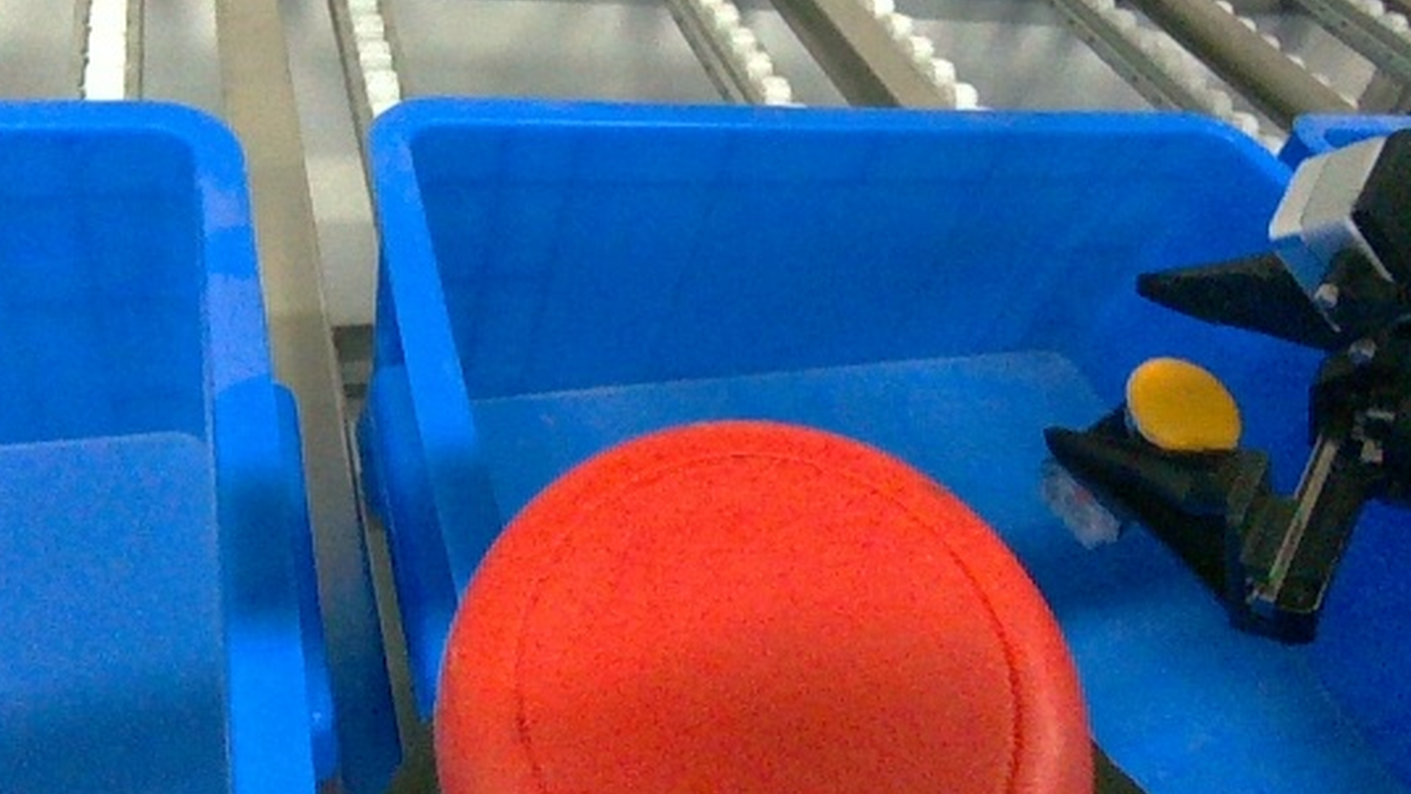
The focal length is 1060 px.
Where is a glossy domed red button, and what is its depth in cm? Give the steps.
Position in the image: (760, 703)
Endpoints: (442, 684), (1075, 684)
Size in the image = 1075 - 442 = 633 px
True size ≈ 3.9 cm
Distance = focal length * true size / size in the image = 1060 * 3.9 / 633 = 6.5 cm
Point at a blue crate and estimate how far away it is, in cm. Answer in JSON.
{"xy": [43, 721], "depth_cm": 36.1}
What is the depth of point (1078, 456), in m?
0.383
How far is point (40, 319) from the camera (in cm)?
38.4
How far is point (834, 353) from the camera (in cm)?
56.0
